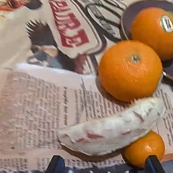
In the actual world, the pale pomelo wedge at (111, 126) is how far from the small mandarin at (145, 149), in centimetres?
3.6 cm

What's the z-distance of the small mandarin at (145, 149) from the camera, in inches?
5.4 in

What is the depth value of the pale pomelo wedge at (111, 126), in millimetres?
122 mm

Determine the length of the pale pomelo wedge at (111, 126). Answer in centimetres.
8.1 cm

